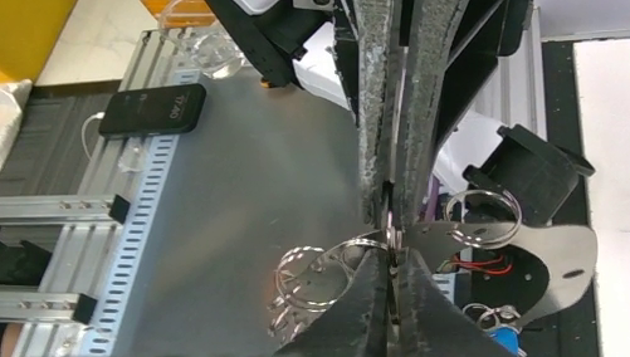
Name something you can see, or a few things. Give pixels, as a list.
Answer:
- broad silver blade (555, 259)
- keyring (308, 268)
- blue key (503, 337)

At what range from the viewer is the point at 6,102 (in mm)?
2170

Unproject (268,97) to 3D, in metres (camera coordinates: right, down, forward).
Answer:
(-0.057, -0.105, 0.729)

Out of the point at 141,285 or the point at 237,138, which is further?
the point at 237,138

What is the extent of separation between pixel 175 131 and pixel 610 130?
0.531 meters

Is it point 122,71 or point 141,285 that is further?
point 122,71

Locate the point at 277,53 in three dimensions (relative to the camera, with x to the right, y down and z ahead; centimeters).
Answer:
(-3.2, -11.3, 50.4)

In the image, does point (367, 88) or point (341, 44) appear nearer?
point (367, 88)

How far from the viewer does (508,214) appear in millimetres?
411

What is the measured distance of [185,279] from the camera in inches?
24.80

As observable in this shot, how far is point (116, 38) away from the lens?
2.181 metres

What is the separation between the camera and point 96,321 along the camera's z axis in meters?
0.641

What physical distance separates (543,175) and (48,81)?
2146mm

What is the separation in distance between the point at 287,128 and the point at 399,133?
0.566 meters

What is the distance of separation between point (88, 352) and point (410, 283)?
59.7cm

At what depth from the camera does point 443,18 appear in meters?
0.129

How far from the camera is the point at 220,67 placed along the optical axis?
2.526 ft

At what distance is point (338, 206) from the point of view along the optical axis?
61.1 cm
